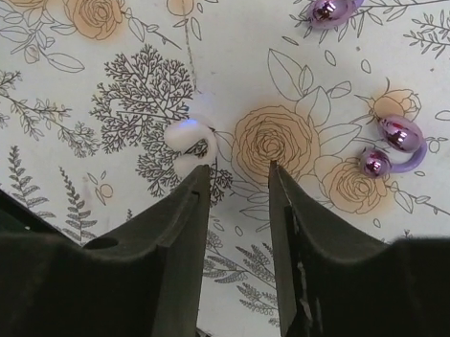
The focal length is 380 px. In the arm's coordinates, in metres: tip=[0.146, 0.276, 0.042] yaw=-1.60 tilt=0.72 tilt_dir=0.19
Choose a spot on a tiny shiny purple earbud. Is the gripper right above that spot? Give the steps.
Tiny shiny purple earbud: pixel (330, 11)
Where the gripper would land: (251, 156)
Error right in the image ~ 0.034 m
Error up in the image ~ 0.063 m
Image right, in the arm's axes = (cos(yaw), sin(yaw)) = (cos(-1.60), sin(-1.60)) = (-0.029, -1.000)
Image up, in the arm's axes = (-sin(yaw), cos(yaw)) = (1.000, -0.029)
Move = error right * image right + error up * image up = 0.034 * (-0.029, -1.000) + 0.063 * (1.000, -0.029) = (0.062, -0.036) m
Target = tip + move = (0.146, 0.276) + (0.062, -0.036) = (0.208, 0.240) m
Distance to move = sqrt(0.062**2 + (-0.036)**2) = 0.072 m
Lined up (within 0.02 m)? 0.072 >= 0.02, so no
